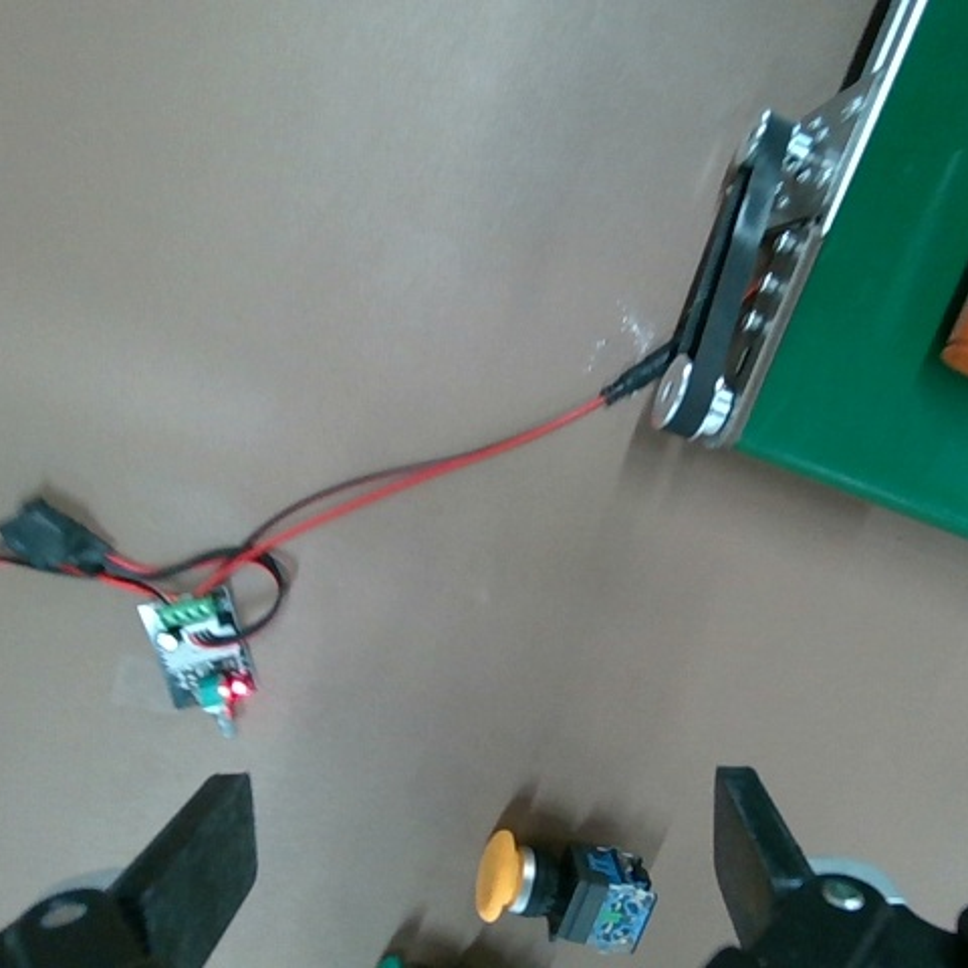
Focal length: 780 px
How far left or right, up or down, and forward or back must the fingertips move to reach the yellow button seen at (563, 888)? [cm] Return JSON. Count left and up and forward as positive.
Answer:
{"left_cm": -2.1, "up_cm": -13.5, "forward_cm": 18.0}
